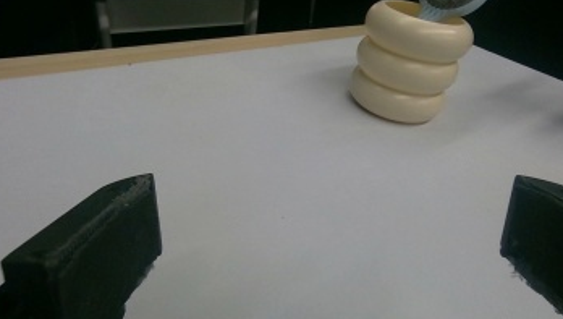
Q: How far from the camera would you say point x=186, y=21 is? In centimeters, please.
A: 175.5 cm
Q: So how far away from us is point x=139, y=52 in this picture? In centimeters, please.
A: 45.0 cm
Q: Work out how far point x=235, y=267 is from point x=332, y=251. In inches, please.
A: 2.3 in
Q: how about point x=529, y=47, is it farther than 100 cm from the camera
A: no
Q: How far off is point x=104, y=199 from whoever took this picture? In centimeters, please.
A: 7.2 cm
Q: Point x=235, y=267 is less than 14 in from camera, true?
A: yes
